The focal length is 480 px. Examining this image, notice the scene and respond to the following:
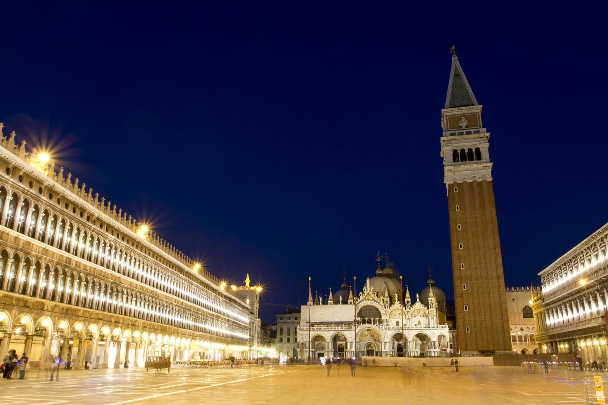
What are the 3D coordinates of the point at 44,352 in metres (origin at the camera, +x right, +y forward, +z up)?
(-19.72, 36.50, -11.37)

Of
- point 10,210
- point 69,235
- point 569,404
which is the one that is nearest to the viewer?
point 569,404

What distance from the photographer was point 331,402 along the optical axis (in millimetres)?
16922

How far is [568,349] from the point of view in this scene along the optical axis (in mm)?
71562

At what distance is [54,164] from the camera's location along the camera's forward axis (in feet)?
127

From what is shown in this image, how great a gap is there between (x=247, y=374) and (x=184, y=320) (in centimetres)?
3418

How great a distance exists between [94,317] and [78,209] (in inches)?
397

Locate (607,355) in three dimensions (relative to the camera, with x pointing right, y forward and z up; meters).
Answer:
(34.38, 54.53, -17.32)

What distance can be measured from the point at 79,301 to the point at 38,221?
356 inches

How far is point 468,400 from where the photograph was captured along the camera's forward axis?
17750 millimetres

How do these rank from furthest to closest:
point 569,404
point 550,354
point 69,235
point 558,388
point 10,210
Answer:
point 550,354 → point 69,235 → point 10,210 → point 558,388 → point 569,404

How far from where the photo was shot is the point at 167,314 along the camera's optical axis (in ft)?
212

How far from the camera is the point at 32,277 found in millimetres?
35281

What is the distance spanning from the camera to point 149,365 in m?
36.8

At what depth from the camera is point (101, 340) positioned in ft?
153

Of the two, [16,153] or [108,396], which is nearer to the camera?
[108,396]

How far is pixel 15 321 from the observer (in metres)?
33.3

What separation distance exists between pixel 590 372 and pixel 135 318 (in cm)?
4600

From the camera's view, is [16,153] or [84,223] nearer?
[16,153]

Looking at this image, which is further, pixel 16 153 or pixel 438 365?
pixel 438 365

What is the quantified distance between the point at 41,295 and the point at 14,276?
353cm

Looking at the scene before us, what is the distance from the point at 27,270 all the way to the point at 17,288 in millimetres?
2004

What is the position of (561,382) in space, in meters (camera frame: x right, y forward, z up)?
(16.16, 30.25, -11.32)
